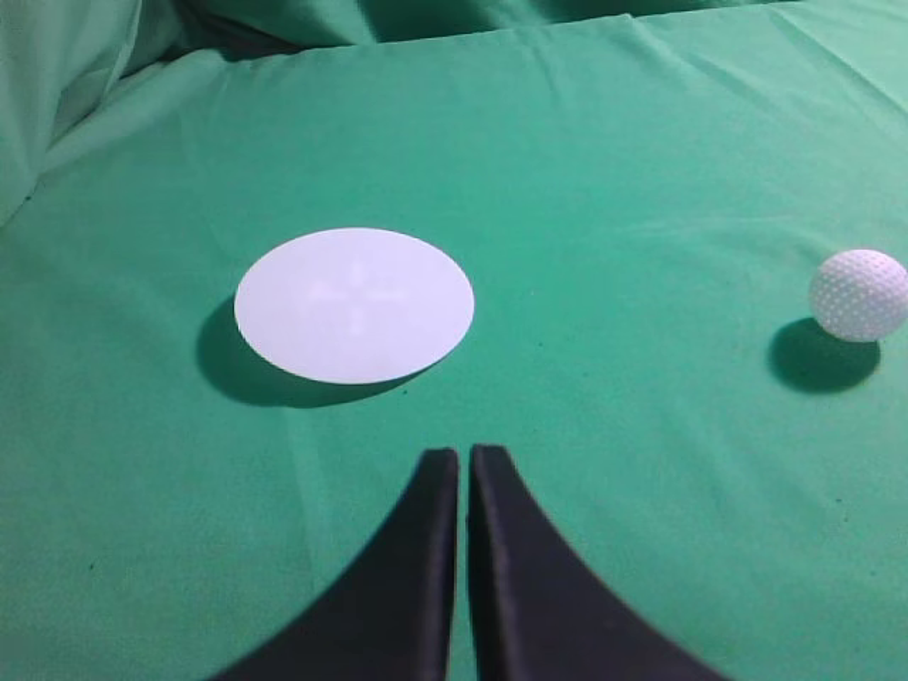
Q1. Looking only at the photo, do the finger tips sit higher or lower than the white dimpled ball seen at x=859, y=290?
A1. Lower.

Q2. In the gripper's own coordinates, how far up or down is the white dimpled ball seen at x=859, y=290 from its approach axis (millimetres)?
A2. 21 mm down.

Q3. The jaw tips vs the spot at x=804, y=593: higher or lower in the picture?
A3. Higher.

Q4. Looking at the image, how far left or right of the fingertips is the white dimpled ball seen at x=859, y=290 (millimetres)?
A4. 162 mm right.

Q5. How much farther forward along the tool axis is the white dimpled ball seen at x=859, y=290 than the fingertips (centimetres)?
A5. 17.4 cm.

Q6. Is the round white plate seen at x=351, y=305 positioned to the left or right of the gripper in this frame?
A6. Left.

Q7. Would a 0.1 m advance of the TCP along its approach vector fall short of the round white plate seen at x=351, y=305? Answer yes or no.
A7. Yes.

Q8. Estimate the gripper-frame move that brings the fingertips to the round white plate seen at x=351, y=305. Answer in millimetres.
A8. 56 mm left, 48 mm down, 227 mm forward.

